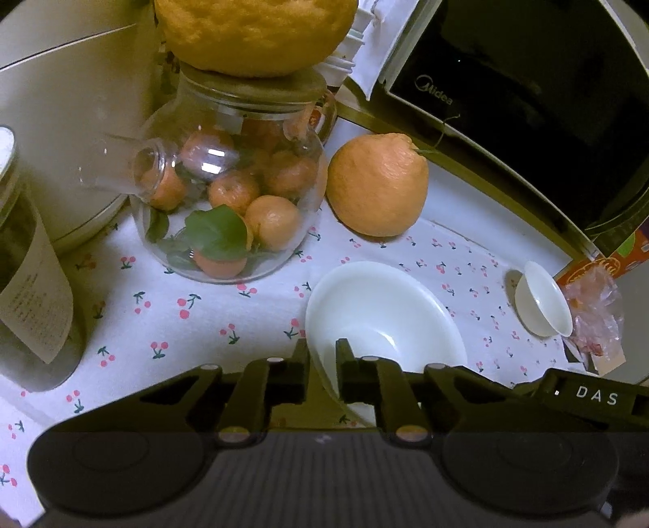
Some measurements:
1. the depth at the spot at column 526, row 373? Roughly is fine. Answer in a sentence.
That's 11 in.
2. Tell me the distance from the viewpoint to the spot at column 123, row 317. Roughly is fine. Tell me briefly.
Around 6 in.
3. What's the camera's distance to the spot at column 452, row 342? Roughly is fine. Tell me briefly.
Roughly 7 in.
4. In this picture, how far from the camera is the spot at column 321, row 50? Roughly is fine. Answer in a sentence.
It's roughly 4 in from the lens.
